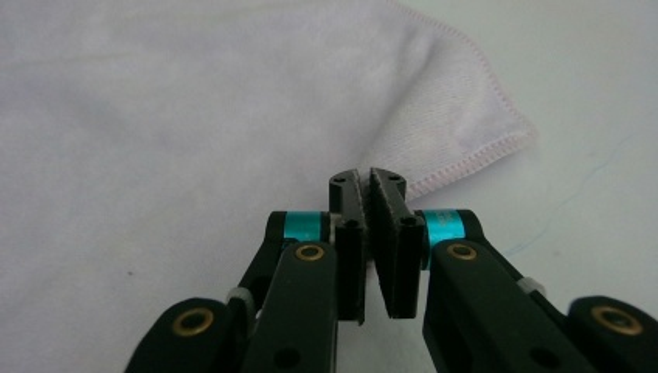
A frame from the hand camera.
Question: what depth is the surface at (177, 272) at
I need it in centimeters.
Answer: 12.4 centimeters.

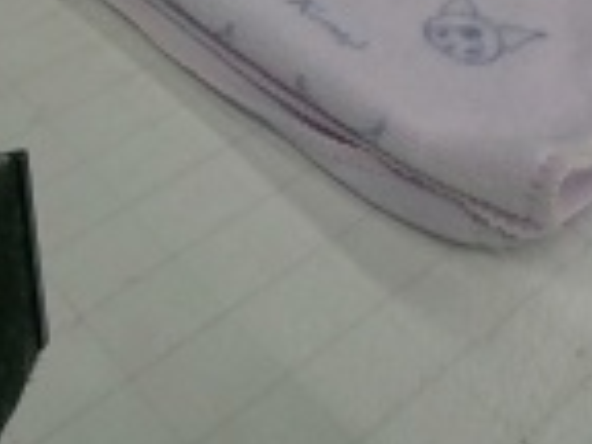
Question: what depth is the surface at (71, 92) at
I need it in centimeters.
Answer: 23.0 centimeters.

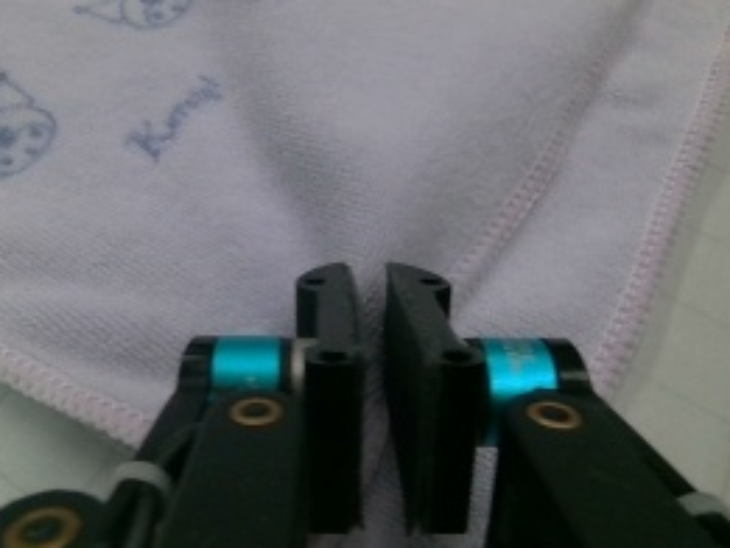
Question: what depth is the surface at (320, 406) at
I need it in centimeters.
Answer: 7.6 centimeters.

